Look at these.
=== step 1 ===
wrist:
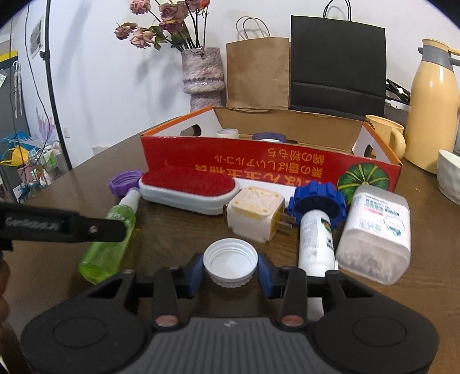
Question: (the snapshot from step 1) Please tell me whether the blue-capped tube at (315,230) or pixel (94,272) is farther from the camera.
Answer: blue-capped tube at (315,230)

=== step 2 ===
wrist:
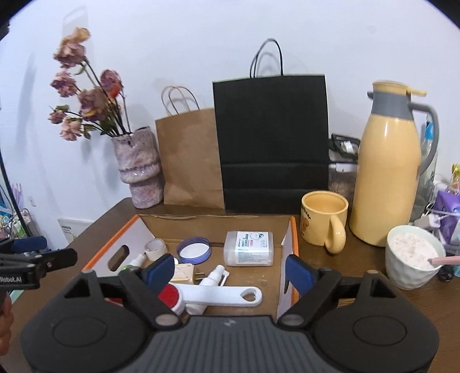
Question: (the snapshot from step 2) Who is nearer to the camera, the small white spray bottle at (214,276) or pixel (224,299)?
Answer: pixel (224,299)

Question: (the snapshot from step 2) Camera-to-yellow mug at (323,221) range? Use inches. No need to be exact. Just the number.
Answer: 14

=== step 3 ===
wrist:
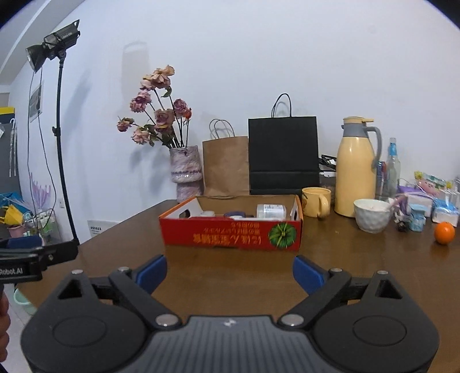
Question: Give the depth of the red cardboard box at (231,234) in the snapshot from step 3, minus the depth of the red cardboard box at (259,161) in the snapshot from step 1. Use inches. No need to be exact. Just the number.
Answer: 9

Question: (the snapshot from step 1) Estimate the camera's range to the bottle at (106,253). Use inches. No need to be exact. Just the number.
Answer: 5

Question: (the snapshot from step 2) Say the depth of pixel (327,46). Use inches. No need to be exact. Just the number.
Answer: 15

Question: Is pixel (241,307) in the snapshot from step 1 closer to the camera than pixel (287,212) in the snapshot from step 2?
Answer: yes

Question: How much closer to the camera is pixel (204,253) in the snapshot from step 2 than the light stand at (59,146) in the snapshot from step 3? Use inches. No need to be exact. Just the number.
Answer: 14

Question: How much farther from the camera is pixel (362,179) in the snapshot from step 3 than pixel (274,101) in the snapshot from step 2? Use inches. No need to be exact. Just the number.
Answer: 5

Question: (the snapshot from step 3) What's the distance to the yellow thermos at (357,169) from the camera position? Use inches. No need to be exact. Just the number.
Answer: 21

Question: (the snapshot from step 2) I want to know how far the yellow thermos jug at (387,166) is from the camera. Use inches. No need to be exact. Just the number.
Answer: 11

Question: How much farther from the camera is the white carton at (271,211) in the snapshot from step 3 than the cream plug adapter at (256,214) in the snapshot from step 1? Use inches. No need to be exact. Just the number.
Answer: 16

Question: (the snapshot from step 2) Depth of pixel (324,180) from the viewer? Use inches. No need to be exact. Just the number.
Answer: 18

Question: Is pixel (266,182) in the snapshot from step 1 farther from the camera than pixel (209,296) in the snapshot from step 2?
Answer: no

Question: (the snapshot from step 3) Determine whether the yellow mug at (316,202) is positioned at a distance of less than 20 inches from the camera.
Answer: no

